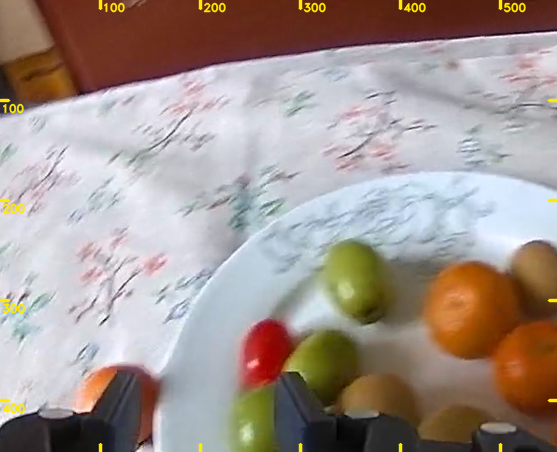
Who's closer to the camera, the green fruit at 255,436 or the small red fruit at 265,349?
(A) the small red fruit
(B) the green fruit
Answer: B
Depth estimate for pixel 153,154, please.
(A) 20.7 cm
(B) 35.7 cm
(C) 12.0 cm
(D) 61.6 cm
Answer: B
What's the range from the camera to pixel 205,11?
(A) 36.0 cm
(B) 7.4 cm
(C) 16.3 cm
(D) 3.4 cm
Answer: A
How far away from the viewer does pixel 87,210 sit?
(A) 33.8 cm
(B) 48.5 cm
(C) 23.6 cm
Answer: A
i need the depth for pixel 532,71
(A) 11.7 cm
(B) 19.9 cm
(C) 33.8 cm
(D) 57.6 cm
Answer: C
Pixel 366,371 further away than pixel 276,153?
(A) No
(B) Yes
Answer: A
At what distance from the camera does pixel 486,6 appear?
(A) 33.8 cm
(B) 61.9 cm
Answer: A
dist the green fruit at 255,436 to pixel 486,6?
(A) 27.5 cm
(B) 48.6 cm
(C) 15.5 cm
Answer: A
